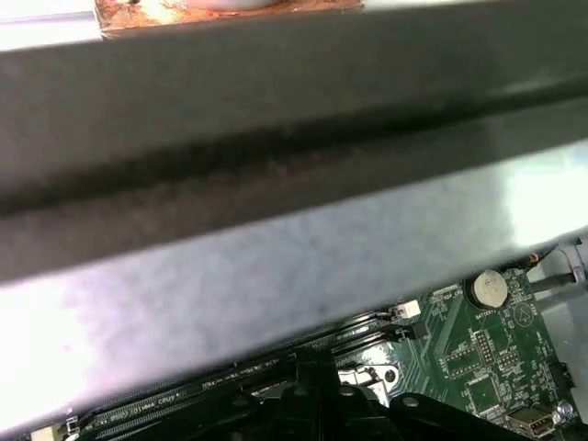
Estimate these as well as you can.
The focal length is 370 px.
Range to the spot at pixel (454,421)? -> roughly 89 mm
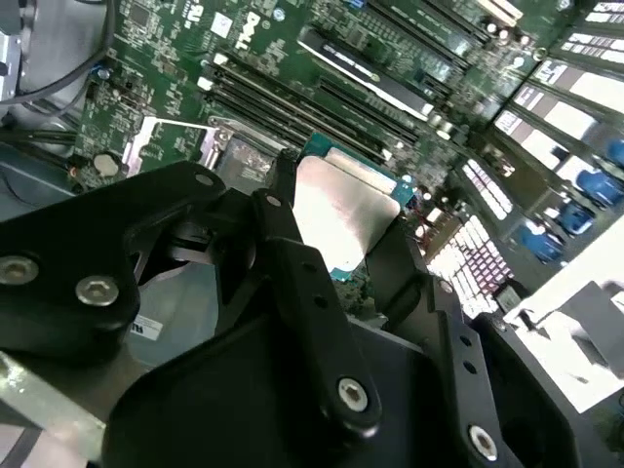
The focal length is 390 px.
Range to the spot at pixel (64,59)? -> roughly 300 mm
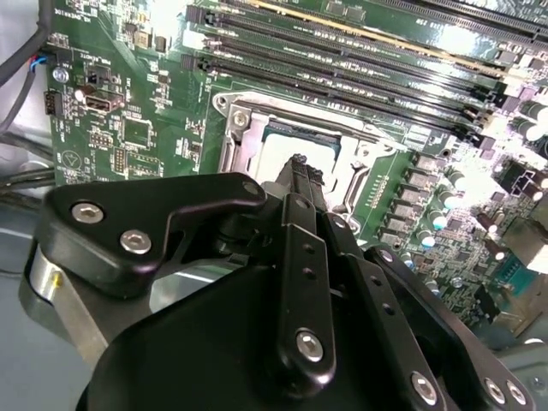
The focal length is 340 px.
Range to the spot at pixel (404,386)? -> roughly 62 mm
